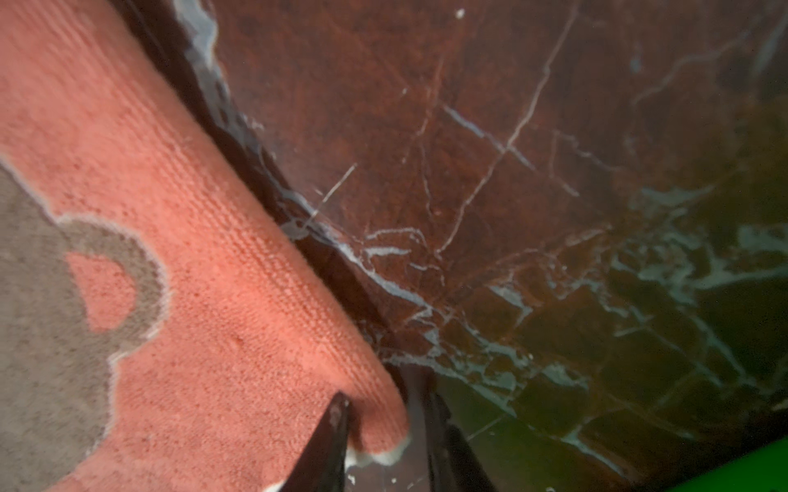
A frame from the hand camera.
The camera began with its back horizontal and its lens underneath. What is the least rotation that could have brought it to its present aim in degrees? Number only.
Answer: 18
